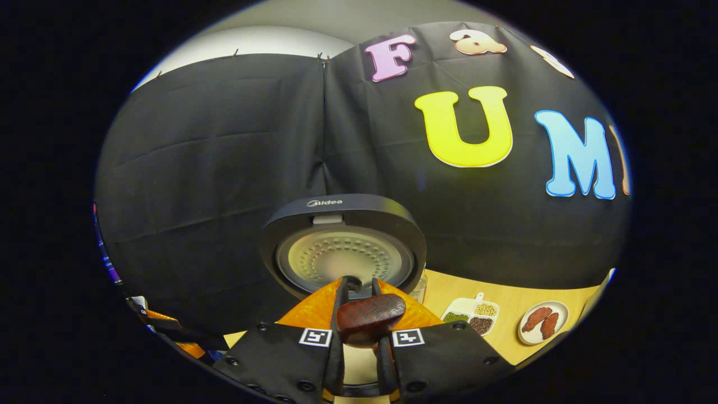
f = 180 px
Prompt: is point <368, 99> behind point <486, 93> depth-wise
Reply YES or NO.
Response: YES

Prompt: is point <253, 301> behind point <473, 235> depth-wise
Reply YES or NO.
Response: YES

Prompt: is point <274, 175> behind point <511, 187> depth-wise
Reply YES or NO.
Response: YES

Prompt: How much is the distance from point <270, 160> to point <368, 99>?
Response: 57.6 centimeters

